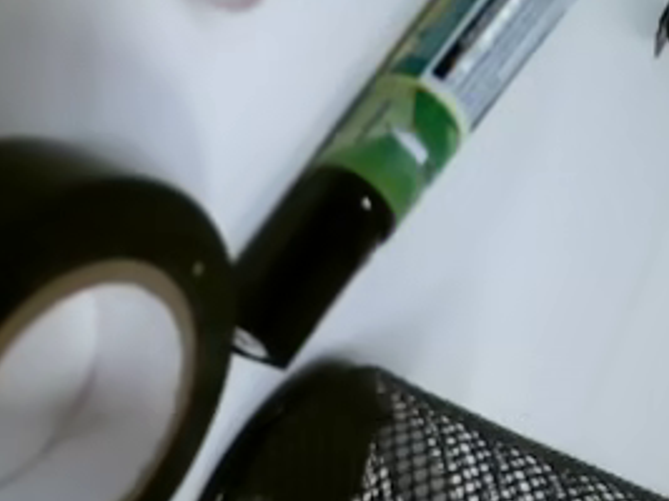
[request] Can you tell me which is farther away, pixel (434, 93) or pixel (209, 397)?
[reply] Pixel (434, 93).
[request] Can you tell me which is farther away, pixel (334, 444) or pixel (129, 377)?
[reply] Pixel (334, 444).
[request] In this image, is pixel (389, 103) over 200 mm away from the camera?
[reply] No.
[request] At what distance from the camera does pixel (459, 474) appear?
[reply] Roughly 172 mm.
[request] Roughly how far is pixel (459, 474) from pixel (209, 397) in the actual scene?
[reply] Roughly 69 mm.
[request] Range to pixel (359, 489)?
[reply] Roughly 170 mm.
[request] Could you tell me how far apart pixel (389, 103) and pixel (129, 377) really are?
[reply] Roughly 70 mm.
